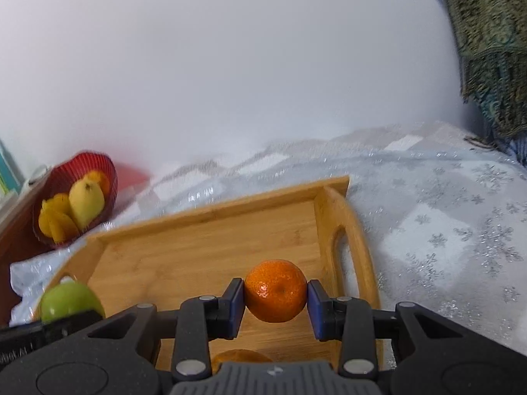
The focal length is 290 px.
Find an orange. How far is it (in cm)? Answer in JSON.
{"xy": [276, 285], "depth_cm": 13.2}
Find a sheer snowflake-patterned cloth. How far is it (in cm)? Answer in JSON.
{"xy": [465, 238], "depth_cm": 22.5}
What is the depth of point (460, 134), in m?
0.40
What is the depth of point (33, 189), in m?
0.47
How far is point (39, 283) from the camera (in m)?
0.35
